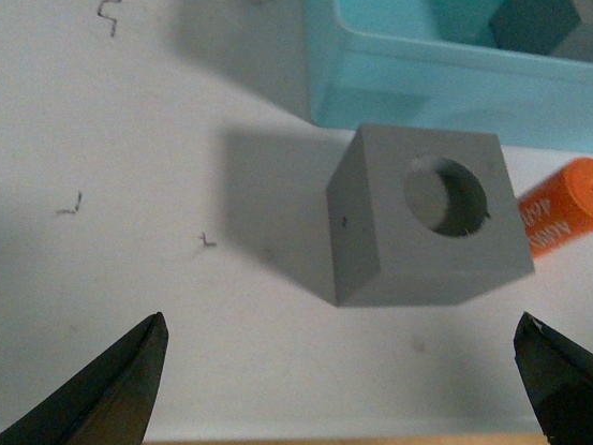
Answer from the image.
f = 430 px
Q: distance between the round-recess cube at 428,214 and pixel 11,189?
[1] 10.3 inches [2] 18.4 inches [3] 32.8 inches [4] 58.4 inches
1
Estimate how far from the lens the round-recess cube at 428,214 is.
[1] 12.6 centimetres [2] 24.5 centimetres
2
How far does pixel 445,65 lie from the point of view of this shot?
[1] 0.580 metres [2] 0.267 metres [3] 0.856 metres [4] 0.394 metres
2
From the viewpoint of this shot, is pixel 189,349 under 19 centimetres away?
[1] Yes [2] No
2
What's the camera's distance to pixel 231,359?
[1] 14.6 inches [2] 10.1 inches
2
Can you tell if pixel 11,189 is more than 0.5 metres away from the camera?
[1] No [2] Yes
1
